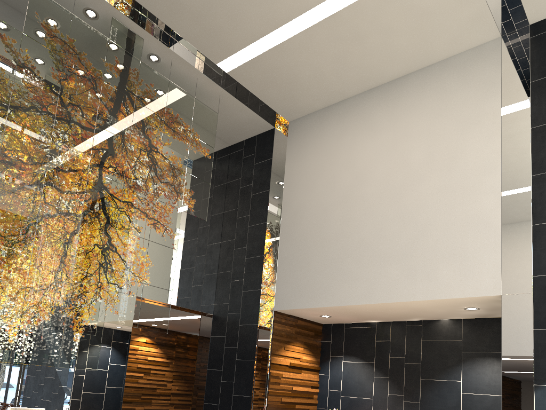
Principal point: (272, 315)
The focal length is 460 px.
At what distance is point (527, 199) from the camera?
4939mm

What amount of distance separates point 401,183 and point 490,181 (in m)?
1.10

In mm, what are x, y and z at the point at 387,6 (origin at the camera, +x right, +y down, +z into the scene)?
(1283, -3468, 5159)

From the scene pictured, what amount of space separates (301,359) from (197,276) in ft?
7.24

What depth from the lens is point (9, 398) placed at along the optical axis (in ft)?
17.7

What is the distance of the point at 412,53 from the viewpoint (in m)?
5.83

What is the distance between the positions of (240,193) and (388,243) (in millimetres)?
3144

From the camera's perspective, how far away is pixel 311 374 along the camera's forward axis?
7.66 m

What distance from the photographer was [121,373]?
6511 millimetres

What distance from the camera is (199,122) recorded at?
21.7 ft

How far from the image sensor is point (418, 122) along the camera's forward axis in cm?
597

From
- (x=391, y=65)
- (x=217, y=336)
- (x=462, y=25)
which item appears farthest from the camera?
(x=217, y=336)

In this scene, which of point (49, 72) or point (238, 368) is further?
point (238, 368)

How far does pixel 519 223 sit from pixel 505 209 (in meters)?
0.23

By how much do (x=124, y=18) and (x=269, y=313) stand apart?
426 cm

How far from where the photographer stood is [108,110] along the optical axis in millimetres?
5517

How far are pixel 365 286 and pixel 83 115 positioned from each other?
397 centimetres

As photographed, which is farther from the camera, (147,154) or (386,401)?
(386,401)

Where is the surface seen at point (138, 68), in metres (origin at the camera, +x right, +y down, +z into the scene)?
(-1.71, -3.15, 5.87)

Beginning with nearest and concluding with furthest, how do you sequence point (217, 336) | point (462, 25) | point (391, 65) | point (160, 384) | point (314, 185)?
point (462, 25) < point (391, 65) < point (314, 185) < point (217, 336) < point (160, 384)

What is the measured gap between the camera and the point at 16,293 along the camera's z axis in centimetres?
464

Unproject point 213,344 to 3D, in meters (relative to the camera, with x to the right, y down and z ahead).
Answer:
(-1.00, 0.49, 7.76)

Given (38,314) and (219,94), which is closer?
(38,314)
